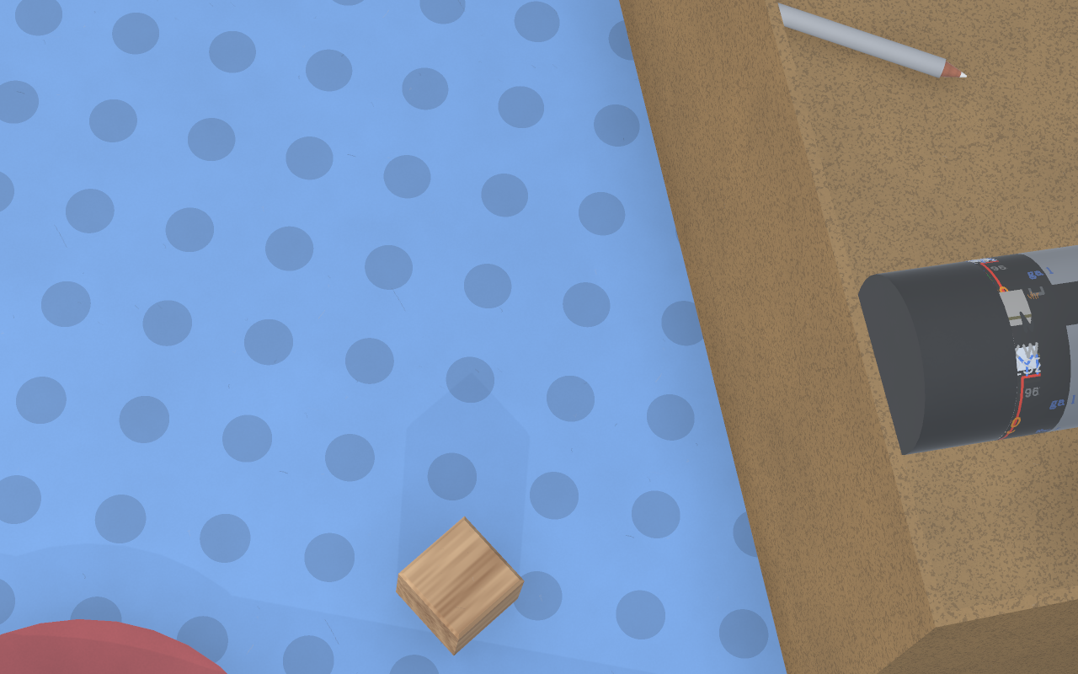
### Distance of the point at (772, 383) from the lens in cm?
89.1 centimetres

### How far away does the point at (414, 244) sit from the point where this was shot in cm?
100.0 centimetres

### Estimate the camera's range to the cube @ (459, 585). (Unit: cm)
91.1 centimetres

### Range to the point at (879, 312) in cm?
90.6 centimetres

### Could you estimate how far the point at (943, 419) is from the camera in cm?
87.9 centimetres

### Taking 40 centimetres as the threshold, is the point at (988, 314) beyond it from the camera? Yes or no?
Yes

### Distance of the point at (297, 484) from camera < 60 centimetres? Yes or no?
No

